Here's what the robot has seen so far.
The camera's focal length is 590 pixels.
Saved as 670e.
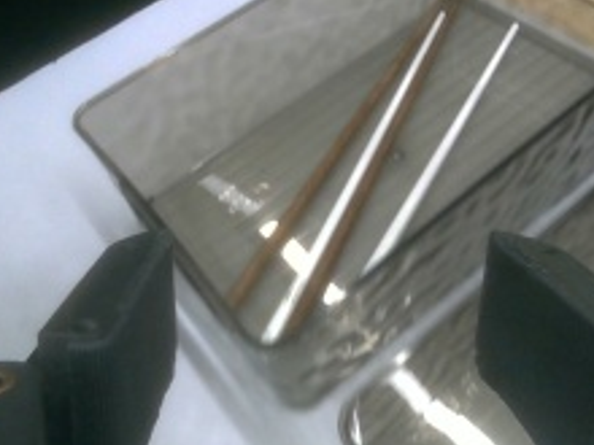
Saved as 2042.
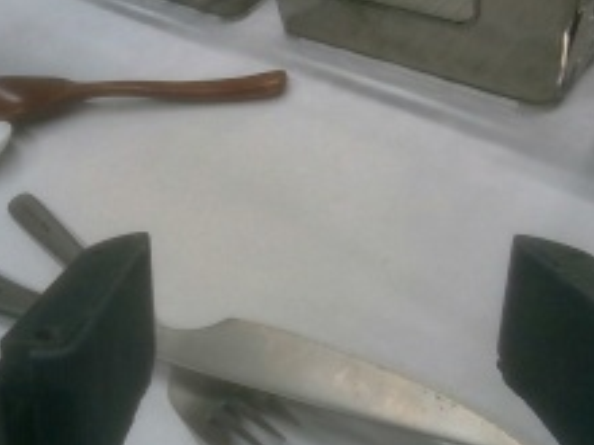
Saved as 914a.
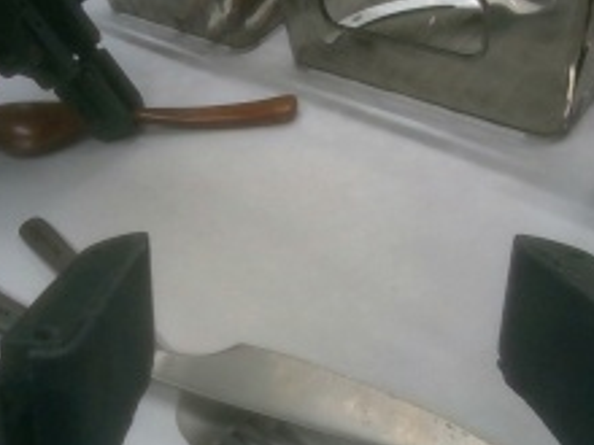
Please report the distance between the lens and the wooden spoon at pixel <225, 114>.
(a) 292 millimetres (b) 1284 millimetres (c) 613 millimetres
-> a
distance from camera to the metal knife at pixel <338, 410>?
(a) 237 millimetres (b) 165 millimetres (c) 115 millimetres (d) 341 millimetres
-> b
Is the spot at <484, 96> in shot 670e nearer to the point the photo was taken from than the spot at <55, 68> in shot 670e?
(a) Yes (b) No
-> a
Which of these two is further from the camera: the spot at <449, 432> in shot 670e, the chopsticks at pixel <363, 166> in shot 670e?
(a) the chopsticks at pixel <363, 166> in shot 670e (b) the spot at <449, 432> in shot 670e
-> a
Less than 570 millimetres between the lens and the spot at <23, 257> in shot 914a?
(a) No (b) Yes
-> b
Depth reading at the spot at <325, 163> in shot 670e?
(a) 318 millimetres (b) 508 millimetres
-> a
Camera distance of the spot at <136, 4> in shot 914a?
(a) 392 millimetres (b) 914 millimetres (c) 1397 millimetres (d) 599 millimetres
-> a
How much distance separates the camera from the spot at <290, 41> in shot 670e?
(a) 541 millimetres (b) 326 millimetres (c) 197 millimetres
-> b
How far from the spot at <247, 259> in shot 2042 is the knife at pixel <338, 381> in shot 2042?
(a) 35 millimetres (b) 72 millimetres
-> b
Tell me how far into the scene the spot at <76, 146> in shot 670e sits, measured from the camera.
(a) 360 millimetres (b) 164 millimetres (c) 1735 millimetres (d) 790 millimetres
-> a
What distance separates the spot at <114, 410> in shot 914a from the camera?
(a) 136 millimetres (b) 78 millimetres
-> b
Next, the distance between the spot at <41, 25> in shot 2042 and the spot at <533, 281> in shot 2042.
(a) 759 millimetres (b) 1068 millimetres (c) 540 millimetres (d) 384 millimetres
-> d
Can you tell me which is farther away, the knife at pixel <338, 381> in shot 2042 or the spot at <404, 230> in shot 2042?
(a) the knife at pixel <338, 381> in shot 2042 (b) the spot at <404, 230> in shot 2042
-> b
